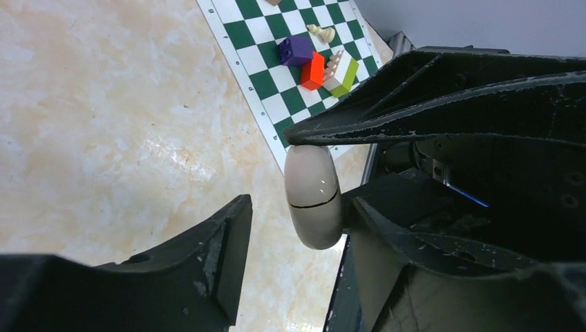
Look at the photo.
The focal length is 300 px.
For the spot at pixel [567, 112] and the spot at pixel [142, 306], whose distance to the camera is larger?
It would be the spot at pixel [567, 112].
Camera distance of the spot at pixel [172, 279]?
Looks like 0.061 m.
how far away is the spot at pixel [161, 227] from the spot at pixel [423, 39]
0.661 m or so.
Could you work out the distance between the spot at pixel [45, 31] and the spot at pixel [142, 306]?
Estimated: 0.345 m.
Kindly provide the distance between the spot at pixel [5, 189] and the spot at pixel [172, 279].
It comes to 0.287 m.
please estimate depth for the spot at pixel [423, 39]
The spot at pixel [423, 39] sits about 0.673 m away.
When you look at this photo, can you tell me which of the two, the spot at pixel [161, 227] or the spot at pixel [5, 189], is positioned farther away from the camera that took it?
Looks like the spot at pixel [161, 227].
